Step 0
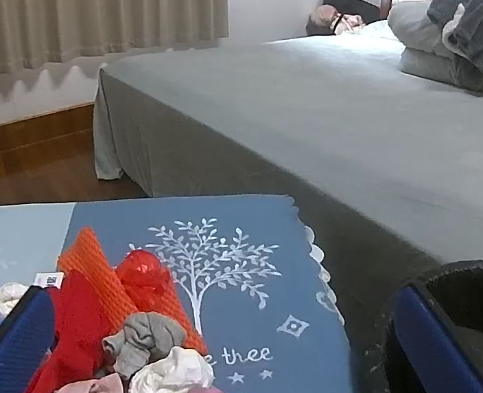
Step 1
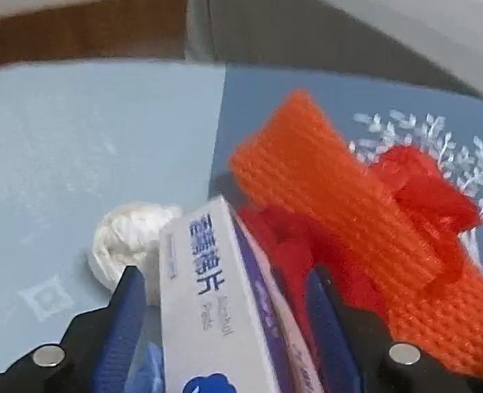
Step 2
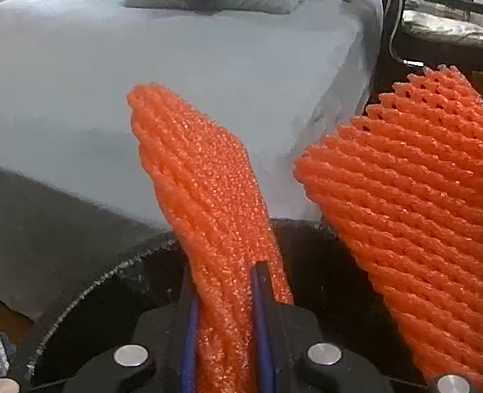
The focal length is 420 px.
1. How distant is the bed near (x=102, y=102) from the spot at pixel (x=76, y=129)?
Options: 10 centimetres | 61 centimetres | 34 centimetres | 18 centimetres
10 centimetres
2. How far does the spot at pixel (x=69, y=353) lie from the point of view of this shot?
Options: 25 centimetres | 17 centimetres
25 centimetres
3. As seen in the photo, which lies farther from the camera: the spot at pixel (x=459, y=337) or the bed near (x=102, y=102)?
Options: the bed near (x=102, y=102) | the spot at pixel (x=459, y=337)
the bed near (x=102, y=102)
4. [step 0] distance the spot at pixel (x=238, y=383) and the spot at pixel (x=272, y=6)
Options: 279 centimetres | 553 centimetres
279 centimetres
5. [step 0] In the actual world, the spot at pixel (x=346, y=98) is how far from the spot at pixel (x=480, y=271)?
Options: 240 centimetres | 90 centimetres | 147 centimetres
90 centimetres
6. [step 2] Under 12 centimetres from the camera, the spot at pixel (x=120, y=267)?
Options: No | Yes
No
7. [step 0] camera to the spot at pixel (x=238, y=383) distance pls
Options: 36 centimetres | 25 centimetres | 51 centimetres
36 centimetres
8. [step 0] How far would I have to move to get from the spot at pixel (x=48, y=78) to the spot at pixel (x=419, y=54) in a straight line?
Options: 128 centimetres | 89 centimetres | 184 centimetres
184 centimetres
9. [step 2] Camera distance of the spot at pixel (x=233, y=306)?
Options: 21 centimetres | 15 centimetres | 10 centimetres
10 centimetres
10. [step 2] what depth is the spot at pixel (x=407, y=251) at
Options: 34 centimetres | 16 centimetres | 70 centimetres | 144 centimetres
16 centimetres
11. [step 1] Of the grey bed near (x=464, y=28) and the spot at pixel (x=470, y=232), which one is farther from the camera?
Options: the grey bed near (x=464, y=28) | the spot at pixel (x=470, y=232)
the grey bed near (x=464, y=28)
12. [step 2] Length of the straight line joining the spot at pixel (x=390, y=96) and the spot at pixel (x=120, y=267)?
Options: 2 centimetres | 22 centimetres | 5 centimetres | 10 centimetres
22 centimetres
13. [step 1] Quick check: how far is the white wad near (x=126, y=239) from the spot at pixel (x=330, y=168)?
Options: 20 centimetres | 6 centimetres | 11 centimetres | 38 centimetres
11 centimetres
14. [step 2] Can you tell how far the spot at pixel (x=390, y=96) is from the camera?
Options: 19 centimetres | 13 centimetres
19 centimetres
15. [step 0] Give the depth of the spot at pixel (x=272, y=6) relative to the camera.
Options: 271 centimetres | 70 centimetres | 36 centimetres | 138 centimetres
271 centimetres
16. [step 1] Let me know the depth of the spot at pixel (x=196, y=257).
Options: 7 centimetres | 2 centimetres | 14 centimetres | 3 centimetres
14 centimetres
